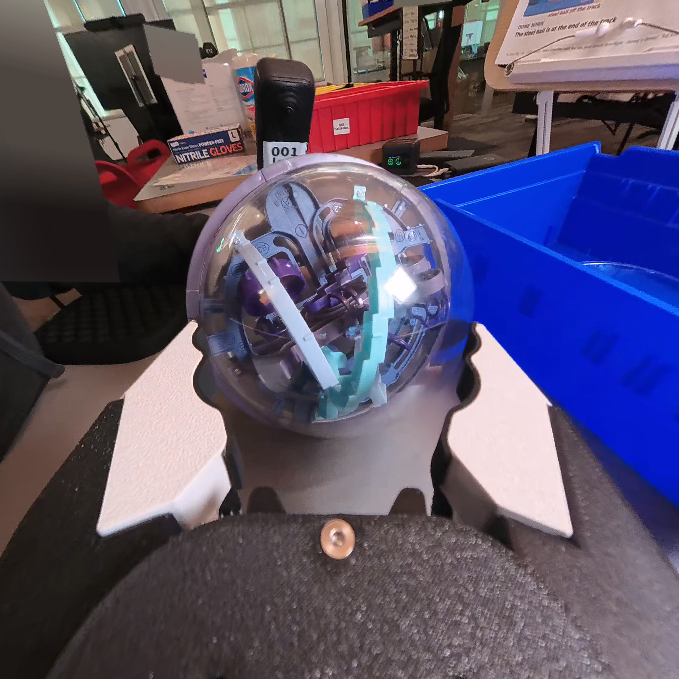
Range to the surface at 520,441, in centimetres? 7.1 centimetres
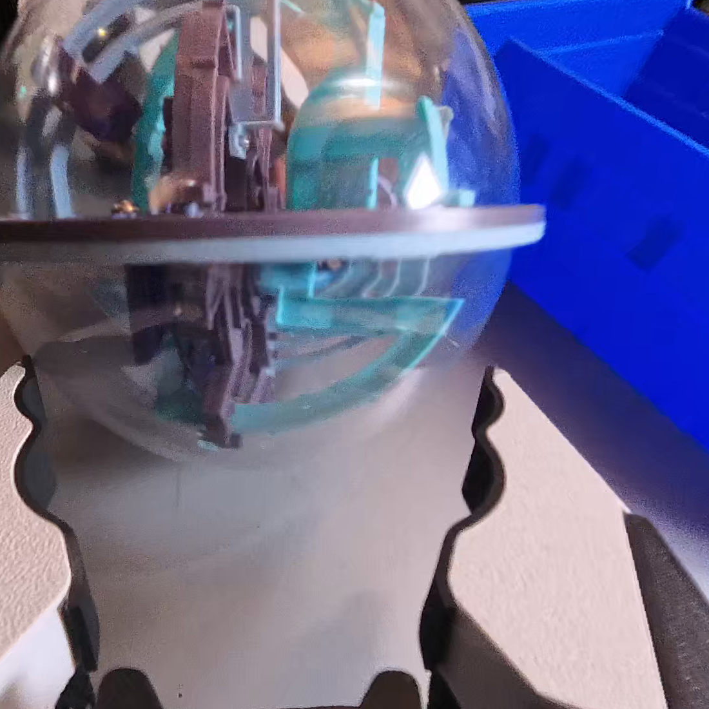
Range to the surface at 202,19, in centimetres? 11.4 centimetres
